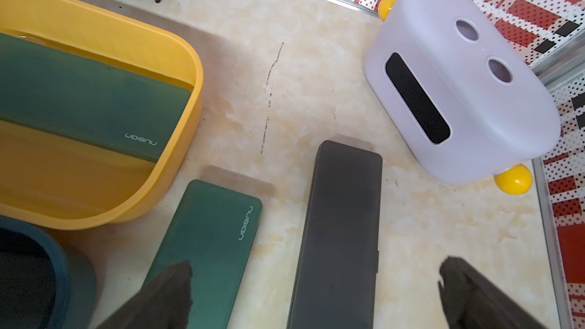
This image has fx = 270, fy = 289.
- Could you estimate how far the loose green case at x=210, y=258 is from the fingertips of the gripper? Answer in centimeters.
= 16
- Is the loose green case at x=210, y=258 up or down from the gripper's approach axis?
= down
